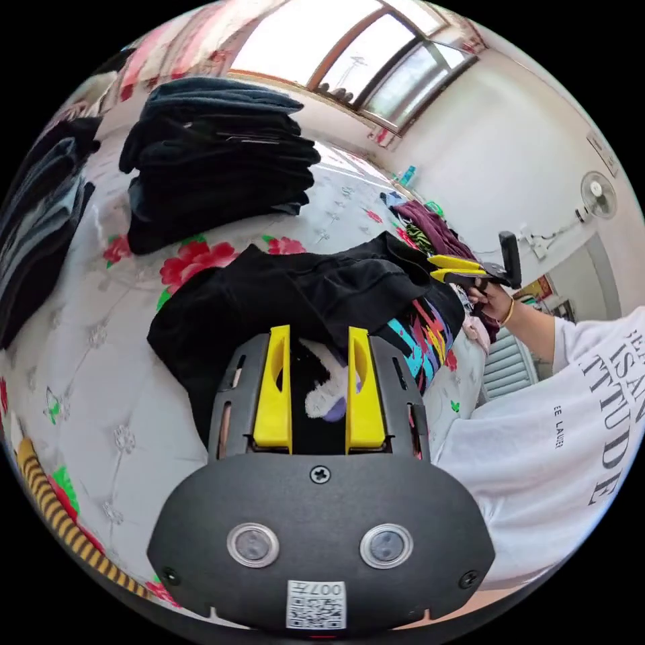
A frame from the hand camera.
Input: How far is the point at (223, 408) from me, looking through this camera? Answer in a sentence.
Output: The distance between the lens and the point at (223, 408) is 6.9 cm.
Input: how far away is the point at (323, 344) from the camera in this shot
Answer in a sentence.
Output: From where the picture was taken, the point at (323, 344) is about 21.3 cm away.
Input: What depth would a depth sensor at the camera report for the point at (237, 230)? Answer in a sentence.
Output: From where the picture was taken, the point at (237, 230) is about 28.5 cm away.
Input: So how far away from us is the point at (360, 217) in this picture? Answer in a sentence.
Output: Measured from the camera, the point at (360, 217) is 52.4 cm away.
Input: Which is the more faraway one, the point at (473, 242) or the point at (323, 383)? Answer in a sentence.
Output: Of the point at (473, 242) and the point at (323, 383), the one farther from the camera is the point at (473, 242).
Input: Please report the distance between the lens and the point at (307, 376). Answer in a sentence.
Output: The point at (307, 376) is at a depth of 19.1 cm.
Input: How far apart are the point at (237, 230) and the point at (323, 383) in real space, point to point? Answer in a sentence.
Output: The actual distance between the point at (237, 230) and the point at (323, 383) is close to 29.0 cm.
